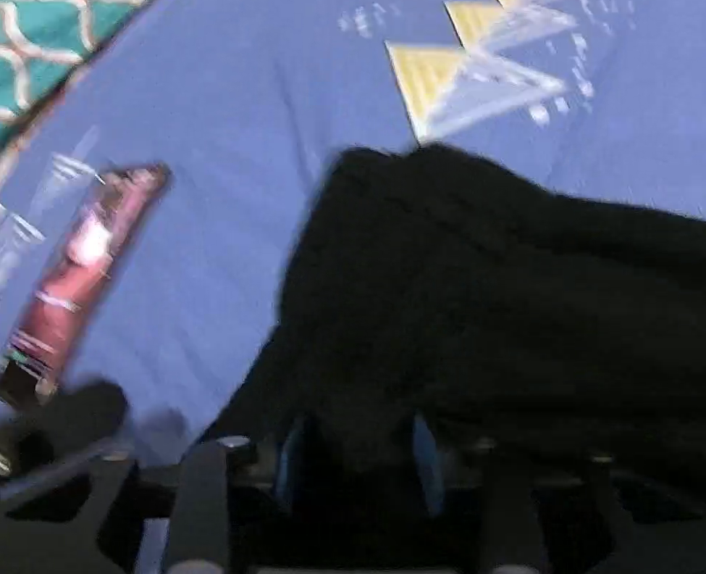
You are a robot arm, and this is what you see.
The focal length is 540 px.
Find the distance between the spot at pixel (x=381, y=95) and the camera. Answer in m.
0.240 m
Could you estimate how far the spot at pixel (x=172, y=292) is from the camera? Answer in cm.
22.7 cm
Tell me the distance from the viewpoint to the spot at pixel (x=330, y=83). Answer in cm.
26.3 cm
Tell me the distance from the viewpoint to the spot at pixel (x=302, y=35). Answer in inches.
12.0 in
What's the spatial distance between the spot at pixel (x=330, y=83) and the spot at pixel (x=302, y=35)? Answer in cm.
6.8 cm
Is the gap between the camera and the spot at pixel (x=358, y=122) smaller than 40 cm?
Yes
